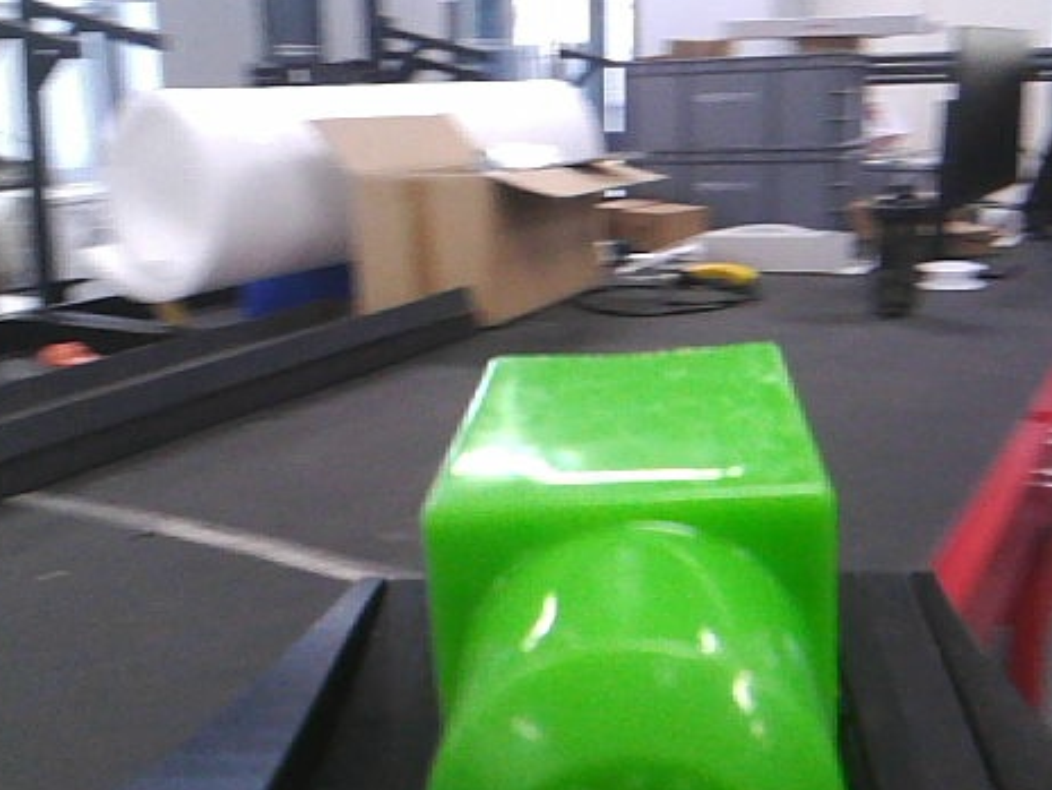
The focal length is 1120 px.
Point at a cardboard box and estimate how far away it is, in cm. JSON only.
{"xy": [462, 211], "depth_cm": 172.6}
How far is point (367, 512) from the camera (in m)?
1.027
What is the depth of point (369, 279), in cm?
175.2
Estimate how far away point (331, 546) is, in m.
0.956
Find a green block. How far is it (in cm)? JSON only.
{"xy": [634, 562], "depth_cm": 9.1}
